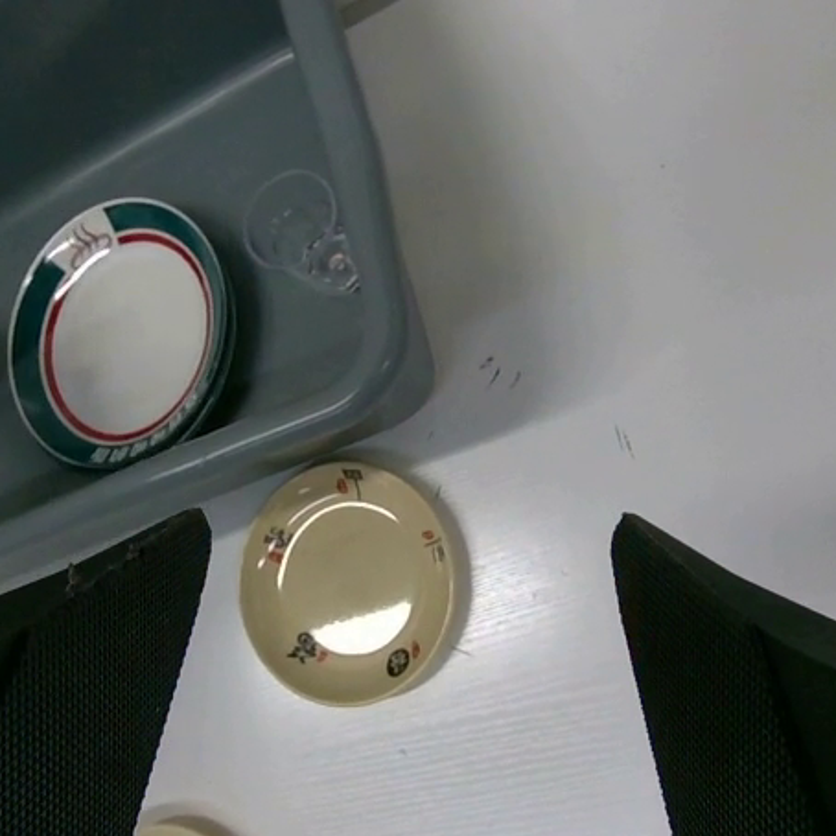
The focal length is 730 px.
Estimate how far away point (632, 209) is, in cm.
44.5
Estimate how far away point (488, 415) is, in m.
0.456
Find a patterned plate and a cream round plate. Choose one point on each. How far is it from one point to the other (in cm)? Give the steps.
Patterned plate: pixel (122, 323), depth: about 54.3 cm
Cream round plate: pixel (348, 575), depth: about 46.8 cm
Offset across the image: about 25.1 cm
Depth offset = 54.3 - 46.8 = 7.5 cm
Distance = sqrt(offset across the image^2 + depth offset^2) = sqrt(25.1^2 + 7.5^2) = 26.2 cm
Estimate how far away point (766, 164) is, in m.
0.422
